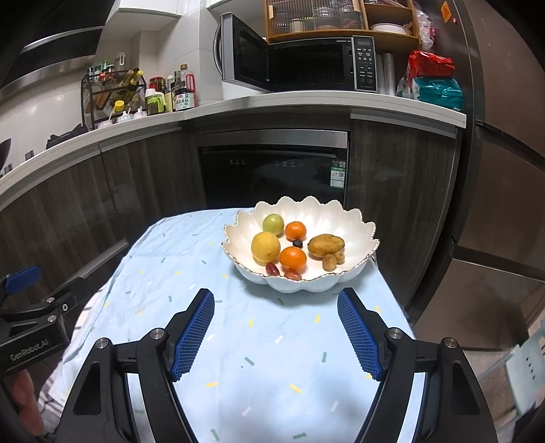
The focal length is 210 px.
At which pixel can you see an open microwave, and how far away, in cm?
(300, 65), 63.8 cm

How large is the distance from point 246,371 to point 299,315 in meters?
0.115

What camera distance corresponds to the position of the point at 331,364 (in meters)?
0.219

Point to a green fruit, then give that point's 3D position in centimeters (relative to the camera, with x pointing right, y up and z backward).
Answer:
(273, 223), at (-0.4, 2.3, -44.8)

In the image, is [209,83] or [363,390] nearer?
[363,390]

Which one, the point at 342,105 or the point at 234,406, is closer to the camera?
the point at 234,406

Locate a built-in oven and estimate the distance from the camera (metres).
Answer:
[273, 177], 0.699 metres

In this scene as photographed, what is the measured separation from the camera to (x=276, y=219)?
0.450 m

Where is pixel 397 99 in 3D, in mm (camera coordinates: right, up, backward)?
(305, 337, -378)

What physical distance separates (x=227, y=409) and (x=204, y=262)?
11.52 inches

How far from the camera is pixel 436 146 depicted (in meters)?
0.408

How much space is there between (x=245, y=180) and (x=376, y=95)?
53.7 centimetres

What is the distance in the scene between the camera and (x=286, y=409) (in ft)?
0.561

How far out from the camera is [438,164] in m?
0.429

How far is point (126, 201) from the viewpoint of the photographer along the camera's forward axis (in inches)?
22.90

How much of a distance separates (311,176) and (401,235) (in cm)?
35.0

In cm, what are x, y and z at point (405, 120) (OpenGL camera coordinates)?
(34.6, 30.5, -42.0)

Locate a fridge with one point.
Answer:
(504, 136)

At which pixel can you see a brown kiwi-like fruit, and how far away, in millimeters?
(325, 244), 375 millimeters

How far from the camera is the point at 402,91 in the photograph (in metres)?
0.561

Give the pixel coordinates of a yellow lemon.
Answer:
(266, 246)

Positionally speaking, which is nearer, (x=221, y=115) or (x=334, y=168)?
(x=334, y=168)

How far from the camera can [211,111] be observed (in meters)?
0.630
